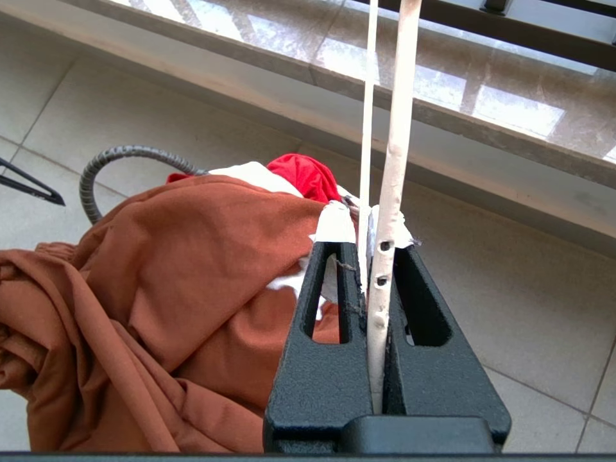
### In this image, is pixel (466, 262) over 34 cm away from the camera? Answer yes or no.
Yes

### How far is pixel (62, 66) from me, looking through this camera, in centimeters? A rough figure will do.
Close to 96 cm.

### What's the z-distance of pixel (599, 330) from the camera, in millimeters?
Roughly 595 mm from the viewpoint.

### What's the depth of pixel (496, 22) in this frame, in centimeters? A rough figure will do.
About 40 cm.

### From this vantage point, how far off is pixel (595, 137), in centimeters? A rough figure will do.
About 40 cm from the camera.

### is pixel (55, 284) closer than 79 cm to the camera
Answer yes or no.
Yes

